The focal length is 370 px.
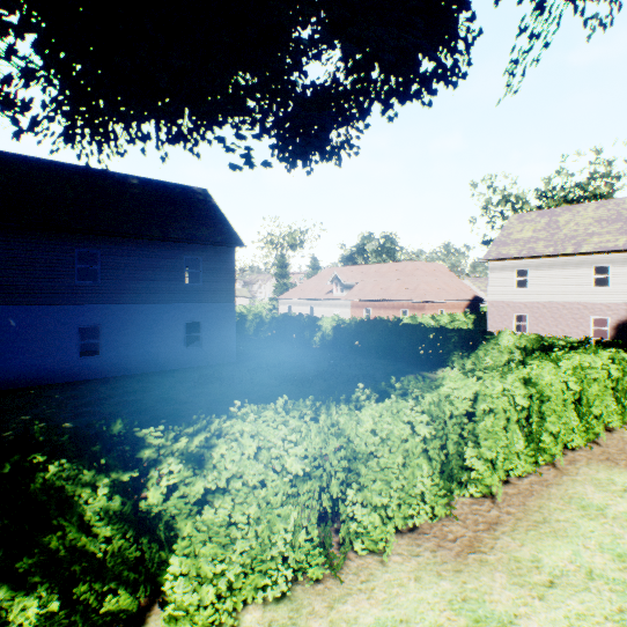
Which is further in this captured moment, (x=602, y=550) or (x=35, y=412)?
(x=35, y=412)

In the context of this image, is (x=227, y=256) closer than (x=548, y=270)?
Yes

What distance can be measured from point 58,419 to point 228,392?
5766 mm

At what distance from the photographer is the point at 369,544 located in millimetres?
5637

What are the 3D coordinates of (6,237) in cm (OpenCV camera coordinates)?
(-1277, -315, 1504)

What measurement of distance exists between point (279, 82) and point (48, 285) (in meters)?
14.3

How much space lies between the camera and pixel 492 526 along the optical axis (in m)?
6.52

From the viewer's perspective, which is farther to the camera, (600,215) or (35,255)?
(600,215)

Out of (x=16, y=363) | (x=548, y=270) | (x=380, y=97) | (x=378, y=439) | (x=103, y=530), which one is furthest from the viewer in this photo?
(x=548, y=270)

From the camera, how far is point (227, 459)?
4387 millimetres

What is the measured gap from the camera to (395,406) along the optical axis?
5997 mm

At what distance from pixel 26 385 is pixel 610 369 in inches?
840

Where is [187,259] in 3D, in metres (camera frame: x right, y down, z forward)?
(-9.31, -3.99, 27.09)

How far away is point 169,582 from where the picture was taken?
13.3 ft

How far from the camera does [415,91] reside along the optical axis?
405 inches

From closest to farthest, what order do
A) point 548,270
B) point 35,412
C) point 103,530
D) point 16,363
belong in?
point 103,530 → point 35,412 → point 16,363 → point 548,270

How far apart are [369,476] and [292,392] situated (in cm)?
973

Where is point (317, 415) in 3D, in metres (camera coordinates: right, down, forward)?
(0.06, 1.72, 6.25)

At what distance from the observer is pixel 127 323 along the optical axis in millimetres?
18142

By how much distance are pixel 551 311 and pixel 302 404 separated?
27966 millimetres

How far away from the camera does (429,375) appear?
18602 millimetres

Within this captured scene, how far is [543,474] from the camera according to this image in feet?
27.6

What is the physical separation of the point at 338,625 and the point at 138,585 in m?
2.44
